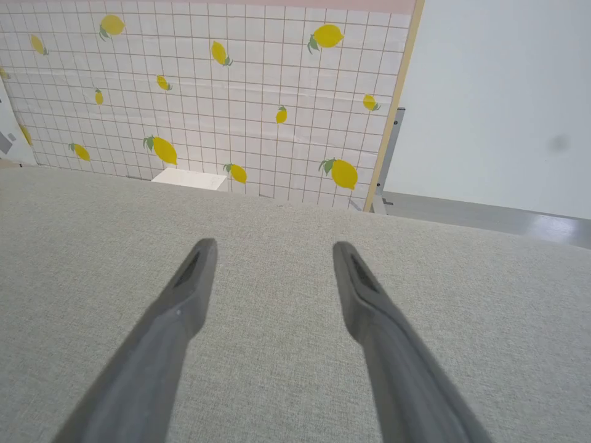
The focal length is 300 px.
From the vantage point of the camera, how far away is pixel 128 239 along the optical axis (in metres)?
0.330

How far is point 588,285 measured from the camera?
1.189ft

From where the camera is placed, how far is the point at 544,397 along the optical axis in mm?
236

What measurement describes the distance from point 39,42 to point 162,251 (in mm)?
1005

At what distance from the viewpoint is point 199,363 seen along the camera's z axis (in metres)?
0.221

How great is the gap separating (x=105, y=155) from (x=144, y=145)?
0.582 feet

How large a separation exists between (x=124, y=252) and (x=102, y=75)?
0.838m

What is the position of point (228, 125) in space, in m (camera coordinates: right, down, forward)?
(-0.204, -0.292, 0.904)

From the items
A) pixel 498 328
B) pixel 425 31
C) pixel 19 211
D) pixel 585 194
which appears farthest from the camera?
pixel 585 194

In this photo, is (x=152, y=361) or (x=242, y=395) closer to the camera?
(x=152, y=361)

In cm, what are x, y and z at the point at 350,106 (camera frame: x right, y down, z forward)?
(14.8, -31.2, 83.3)

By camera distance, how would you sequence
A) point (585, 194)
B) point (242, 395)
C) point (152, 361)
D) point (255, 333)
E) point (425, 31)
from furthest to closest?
point (585, 194)
point (425, 31)
point (255, 333)
point (242, 395)
point (152, 361)

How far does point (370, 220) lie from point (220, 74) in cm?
64.8

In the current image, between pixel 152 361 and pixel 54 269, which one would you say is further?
pixel 54 269

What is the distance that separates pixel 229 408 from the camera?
19.9 centimetres

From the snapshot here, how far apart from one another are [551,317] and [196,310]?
0.359m

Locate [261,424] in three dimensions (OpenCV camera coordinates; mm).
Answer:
(-22, 132, 194)

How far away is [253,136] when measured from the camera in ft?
2.992

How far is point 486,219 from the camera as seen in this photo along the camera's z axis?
3.753 feet

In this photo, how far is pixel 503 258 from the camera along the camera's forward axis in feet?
1.271

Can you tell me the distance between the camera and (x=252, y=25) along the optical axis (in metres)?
0.755

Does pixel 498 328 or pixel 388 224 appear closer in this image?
pixel 498 328

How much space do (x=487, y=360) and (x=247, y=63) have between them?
0.820m
